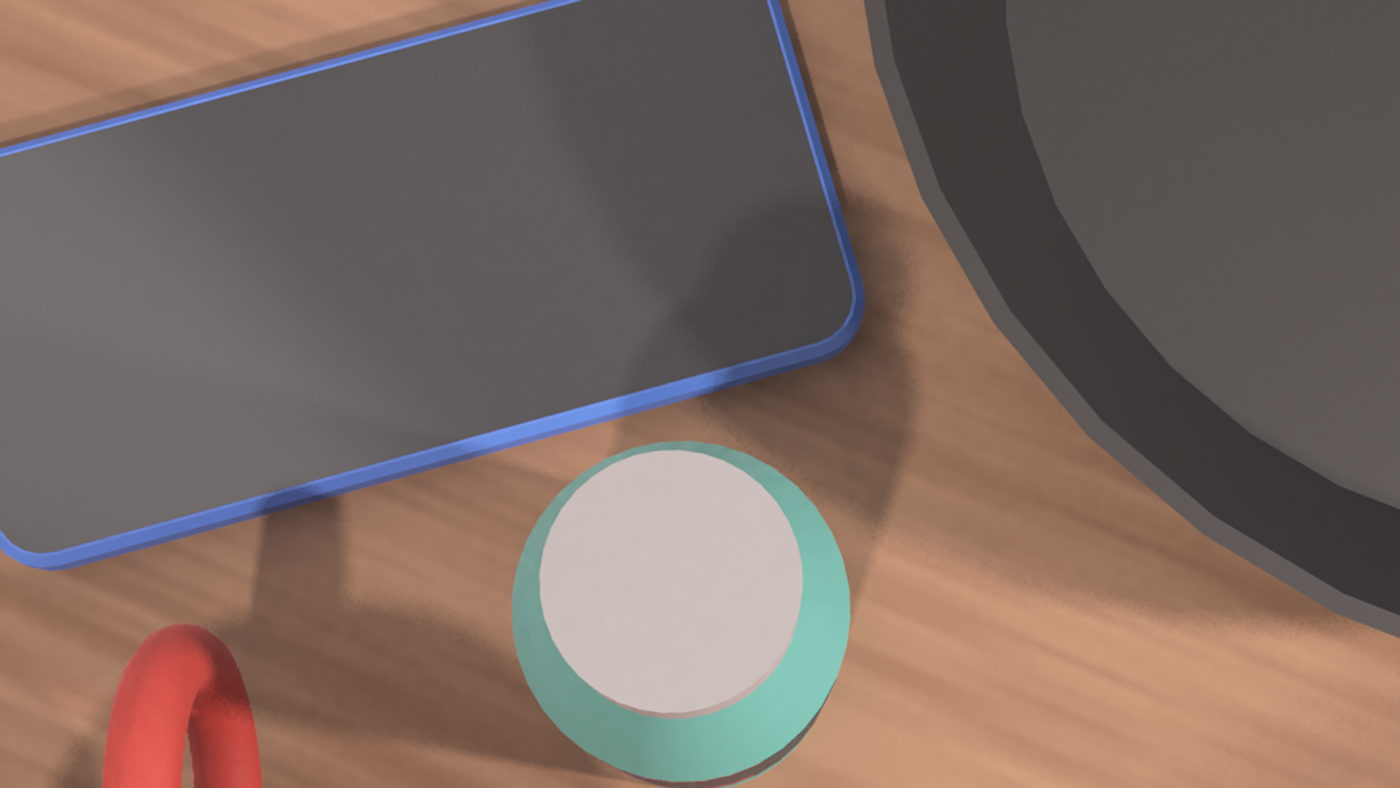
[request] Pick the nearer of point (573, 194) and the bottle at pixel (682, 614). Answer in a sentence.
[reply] Comparing how far point (573, 194) and the bottle at pixel (682, 614) are from the camera, the nearer is the bottle at pixel (682, 614).
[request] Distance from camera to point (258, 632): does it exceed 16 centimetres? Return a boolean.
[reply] True
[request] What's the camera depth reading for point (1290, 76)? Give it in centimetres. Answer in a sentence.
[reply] The depth of point (1290, 76) is 37.1 centimetres.
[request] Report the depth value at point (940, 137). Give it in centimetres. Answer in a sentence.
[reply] From the lens, point (940, 137) is about 33.4 centimetres away.
